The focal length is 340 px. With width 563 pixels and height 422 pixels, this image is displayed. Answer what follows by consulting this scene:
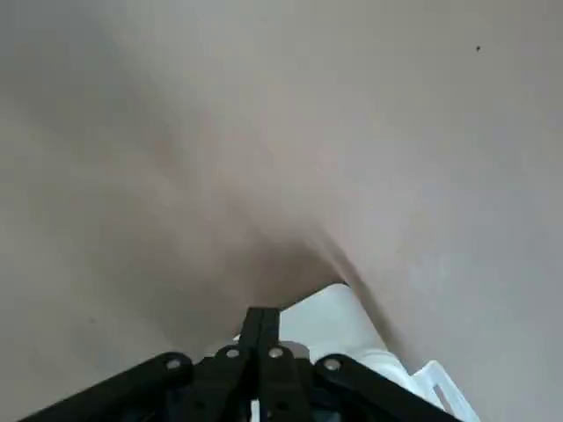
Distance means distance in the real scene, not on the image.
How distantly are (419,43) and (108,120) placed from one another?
24.4cm

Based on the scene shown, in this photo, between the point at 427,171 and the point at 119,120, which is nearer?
the point at 119,120

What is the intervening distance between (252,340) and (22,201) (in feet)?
0.857

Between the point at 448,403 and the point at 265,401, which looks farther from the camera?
the point at 448,403

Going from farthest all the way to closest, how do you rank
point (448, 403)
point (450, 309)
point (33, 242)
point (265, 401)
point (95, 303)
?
point (450, 309) > point (95, 303) > point (33, 242) > point (448, 403) > point (265, 401)

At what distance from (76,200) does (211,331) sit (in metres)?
0.168

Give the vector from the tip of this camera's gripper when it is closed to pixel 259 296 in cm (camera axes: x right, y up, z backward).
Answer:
(-1.4, -2.5, -16.5)

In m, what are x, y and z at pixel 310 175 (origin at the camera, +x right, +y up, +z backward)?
(0.023, 0.034, -0.286)

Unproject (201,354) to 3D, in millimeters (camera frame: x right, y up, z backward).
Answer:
(-81, -139, -339)

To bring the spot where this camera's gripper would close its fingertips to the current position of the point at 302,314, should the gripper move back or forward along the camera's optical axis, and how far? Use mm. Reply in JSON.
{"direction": "forward", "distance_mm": 144}

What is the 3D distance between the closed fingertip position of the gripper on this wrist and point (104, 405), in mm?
80

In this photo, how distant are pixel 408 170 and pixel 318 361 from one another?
222mm

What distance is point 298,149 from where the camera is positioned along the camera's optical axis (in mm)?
278

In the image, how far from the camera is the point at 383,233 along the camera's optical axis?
0.308 m

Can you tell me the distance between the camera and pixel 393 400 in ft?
0.279

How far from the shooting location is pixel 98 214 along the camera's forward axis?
11.20 inches

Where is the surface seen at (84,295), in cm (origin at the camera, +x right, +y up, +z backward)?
(-18.1, -7.3, -30.9)

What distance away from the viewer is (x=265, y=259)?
12.17 inches

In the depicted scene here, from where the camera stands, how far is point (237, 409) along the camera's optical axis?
0.105 meters

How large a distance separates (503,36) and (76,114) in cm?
33.2

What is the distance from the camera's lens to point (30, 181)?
0.271 m

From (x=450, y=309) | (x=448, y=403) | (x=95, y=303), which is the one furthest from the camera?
(x=450, y=309)

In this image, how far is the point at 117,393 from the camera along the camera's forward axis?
0.090 meters

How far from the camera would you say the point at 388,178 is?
29.1 centimetres

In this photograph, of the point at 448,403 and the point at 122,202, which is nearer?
the point at 448,403

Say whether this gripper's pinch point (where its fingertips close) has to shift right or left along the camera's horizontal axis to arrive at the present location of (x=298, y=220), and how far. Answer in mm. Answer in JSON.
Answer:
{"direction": "right", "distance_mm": 22}

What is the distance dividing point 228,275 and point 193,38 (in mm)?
196
